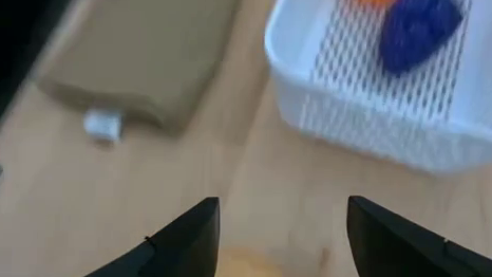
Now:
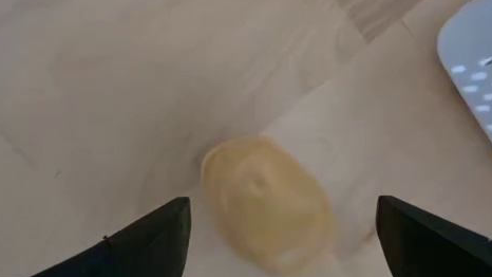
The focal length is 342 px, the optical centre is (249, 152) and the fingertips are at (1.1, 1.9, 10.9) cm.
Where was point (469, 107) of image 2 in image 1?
[329, 142]
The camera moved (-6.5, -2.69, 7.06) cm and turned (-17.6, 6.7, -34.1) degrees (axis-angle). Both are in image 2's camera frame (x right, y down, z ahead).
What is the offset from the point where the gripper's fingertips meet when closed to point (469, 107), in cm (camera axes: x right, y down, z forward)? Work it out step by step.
Same point in image 1: (329, 142)
Lens distortion: small
Corrected for the turn = (329, 142) rotated by (17.6, -6.7, 34.1) degrees = (314, 77)
Disparity in x = 314 - 469 = -155 px
Pixels from centre = 314 - 249 = 65 px
Depth = (focal length · move right - pixels from centre · move ahead) / disparity = (342 · (-6.5) - 65 · 7.06) / (-155) = (-2223 - 458.9) / (-155) = -2681.9 / (-155) = 17.3 cm
Right of the camera ≈ 11.3 cm
Down from the camera ≈ -2.3 cm
Offset = (right, down, depth) - fingertips = (11.3, -2.3, 17.3) - (1.1, 1.9, 10.9) = (10.2, -4.2, 6.4) cm
Would the fingertips close on that exact spot? no
